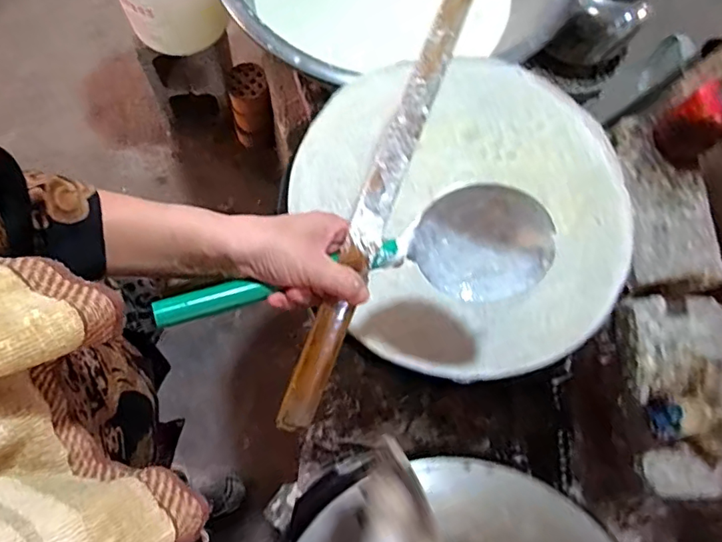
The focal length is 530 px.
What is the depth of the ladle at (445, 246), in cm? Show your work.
Edge pixels: (153, 301), (550, 268)
True span ≈ 32.7 cm
Span in pixels = √((550 − 153)² + (301 − 268)²) = 398 px
Depth = focal length × true span / span in pixels = 530 × 32.7 / 398 = 43.5 cm
